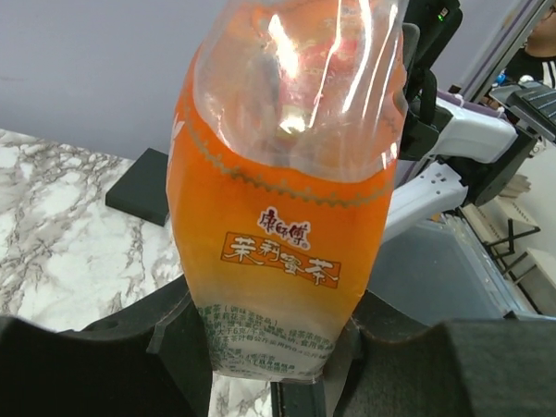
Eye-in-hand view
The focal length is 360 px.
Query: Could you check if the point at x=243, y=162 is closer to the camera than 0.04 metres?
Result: no
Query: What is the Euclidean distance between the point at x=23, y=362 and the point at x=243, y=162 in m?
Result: approx. 0.040 metres
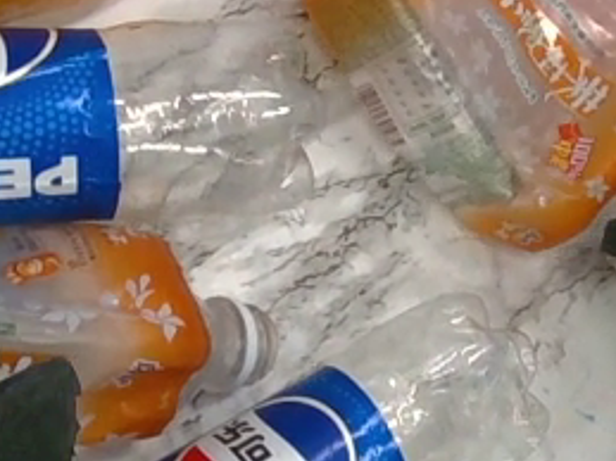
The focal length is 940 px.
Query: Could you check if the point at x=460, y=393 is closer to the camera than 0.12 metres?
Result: no
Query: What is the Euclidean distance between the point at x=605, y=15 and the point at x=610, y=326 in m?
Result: approx. 0.131 metres
